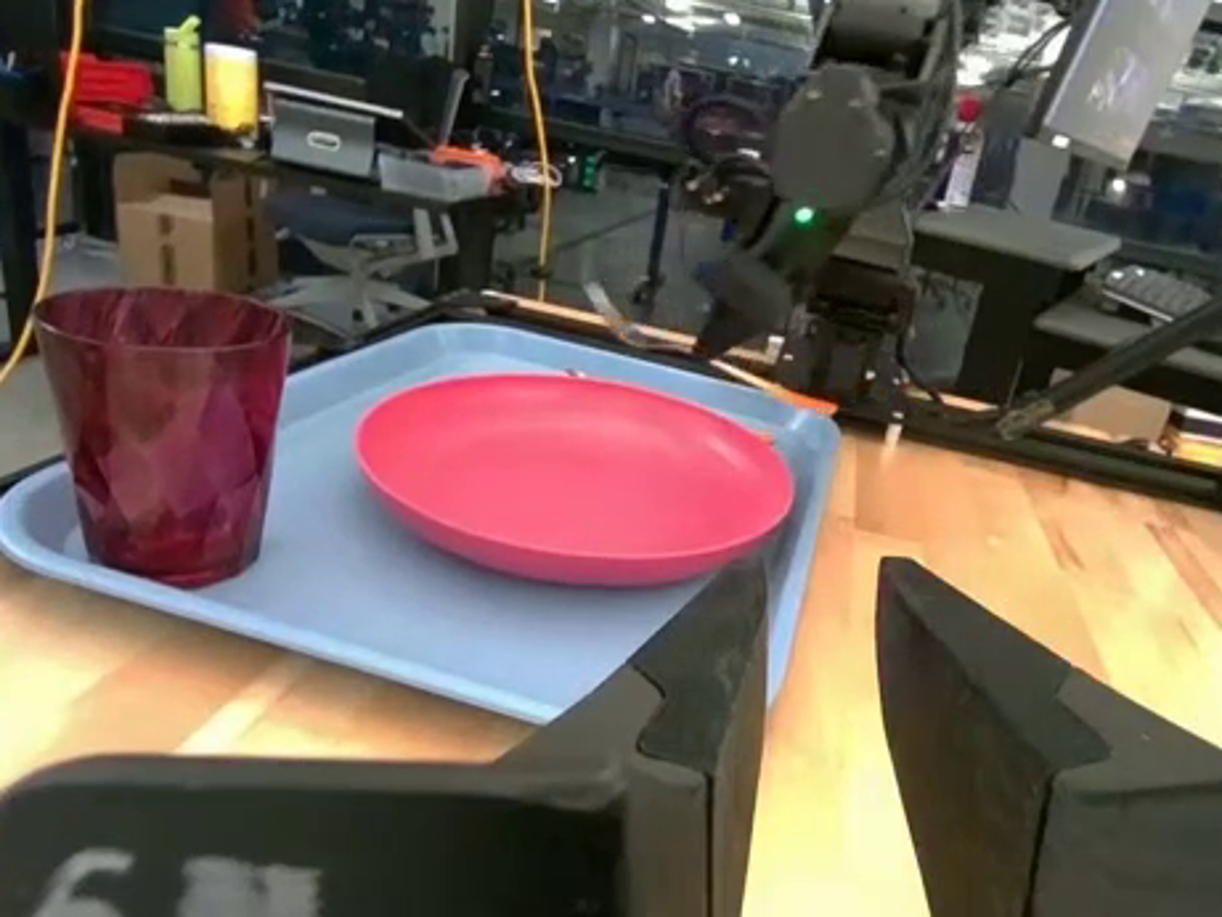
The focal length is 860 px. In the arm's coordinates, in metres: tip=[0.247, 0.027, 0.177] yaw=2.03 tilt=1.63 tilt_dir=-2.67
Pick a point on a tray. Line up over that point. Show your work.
Tray: pixel (351, 594)
Spot straight below the gripper: below the picture
Error right in the picture ≈ -0.161 m
Error up in the picture ≈ 0.265 m
Picture right, in the arm's axes = (cos(yaw), sin(yaw)) = (cos(2.03), sin(2.03)) = (-0.443, 0.896)
Picture up, in the arm's axes = (-sin(yaw), cos(yaw)) = (-0.896, -0.443)
Move = error right · picture right + error up · picture up = -0.161 · (-0.443, 0.896) + 0.265 · (-0.896, -0.443) = (-0.166, -0.262) m
Goal = tip + move = (0.247, 0.027) + (-0.166, -0.262) = (0.081, -0.235) m
Distance to move = √((-0.166)² + (-0.262)²) = 0.310 m
Lined up already (within 0.02 m)? 0.310 ≥ 0.02, so no
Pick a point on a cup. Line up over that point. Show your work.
Cup: pixel (163, 356)
Spot straight below the gripper: below the picture
Error right in the picture ≈ -0.229 m
Error up in the picture ≈ 0.227 m
Picture right, in the arm's axes = (cos(yaw), sin(yaw)) = (cos(2.03), sin(2.03)) = (-0.443, 0.896)
Picture up, in the arm's axes = (-sin(yaw), cos(yaw)) = (-0.896, -0.443)
Move = error right · picture right + error up · picture up = -0.229 · (-0.443, 0.896) + 0.227 · (-0.896, -0.443) = (-0.102, -0.306) m
Goal = tip + move = (0.247, 0.027) + (-0.102, -0.306) = (0.145, -0.279) m
Distance to move = √((-0.102)² + (-0.306)²) = 0.323 m
Lined up already (within 0.02 m)? 0.323 ≥ 0.02, so no
